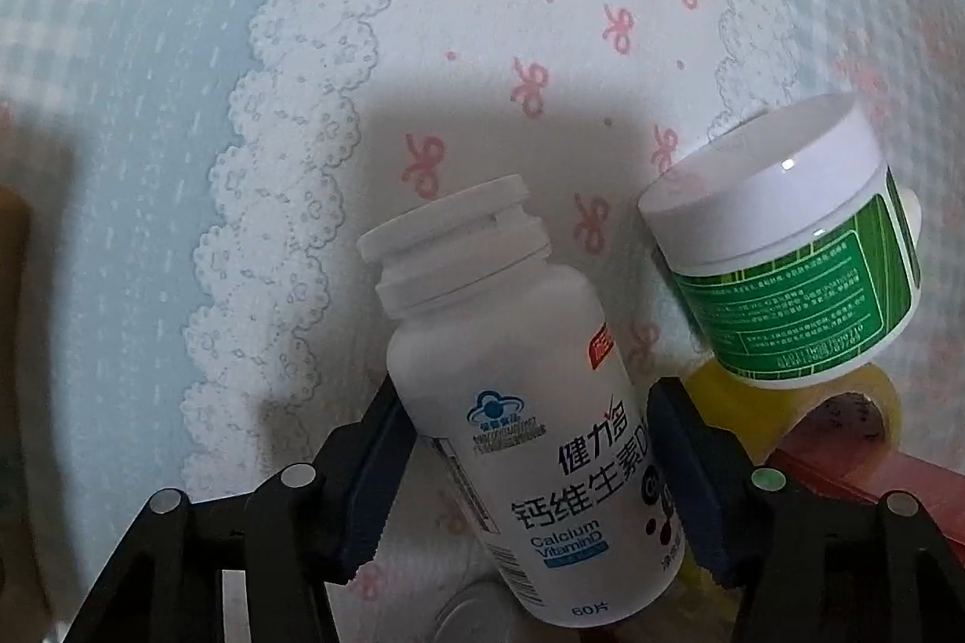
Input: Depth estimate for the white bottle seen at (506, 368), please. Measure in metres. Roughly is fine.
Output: Around 0.08 m.
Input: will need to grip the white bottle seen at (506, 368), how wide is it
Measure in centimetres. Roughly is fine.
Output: roughly 4 cm
